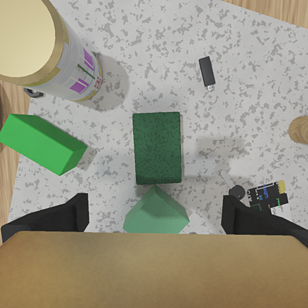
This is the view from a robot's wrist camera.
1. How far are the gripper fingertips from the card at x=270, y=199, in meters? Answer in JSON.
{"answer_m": 0.218}
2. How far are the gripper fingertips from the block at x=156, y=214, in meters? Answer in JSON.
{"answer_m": 0.106}
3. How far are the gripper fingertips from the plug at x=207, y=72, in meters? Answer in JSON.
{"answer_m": 0.190}
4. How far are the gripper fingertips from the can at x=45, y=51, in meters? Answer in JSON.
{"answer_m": 0.133}
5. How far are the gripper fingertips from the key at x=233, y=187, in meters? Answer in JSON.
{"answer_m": 0.173}
